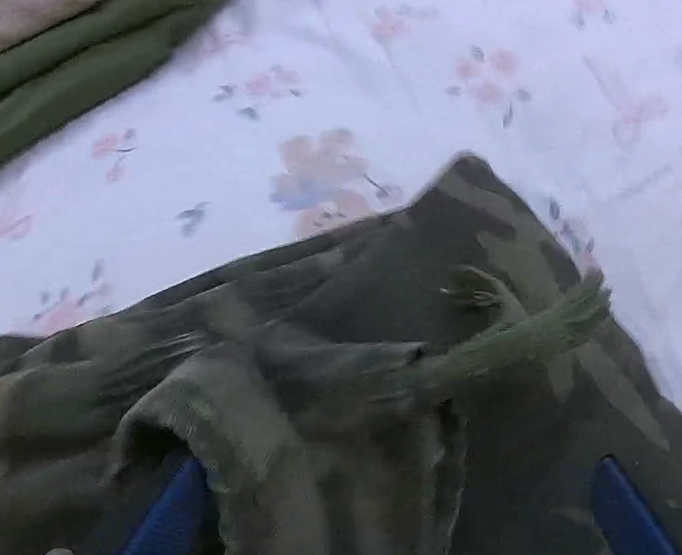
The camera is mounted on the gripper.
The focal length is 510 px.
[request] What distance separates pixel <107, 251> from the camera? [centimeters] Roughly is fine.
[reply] 26 cm
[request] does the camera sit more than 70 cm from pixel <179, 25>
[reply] nope
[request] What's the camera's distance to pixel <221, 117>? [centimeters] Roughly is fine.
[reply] 29 cm
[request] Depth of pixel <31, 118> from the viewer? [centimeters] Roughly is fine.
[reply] 29 cm
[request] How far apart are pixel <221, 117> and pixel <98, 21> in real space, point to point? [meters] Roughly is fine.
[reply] 0.13 m
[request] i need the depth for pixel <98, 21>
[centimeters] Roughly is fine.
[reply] 29 cm
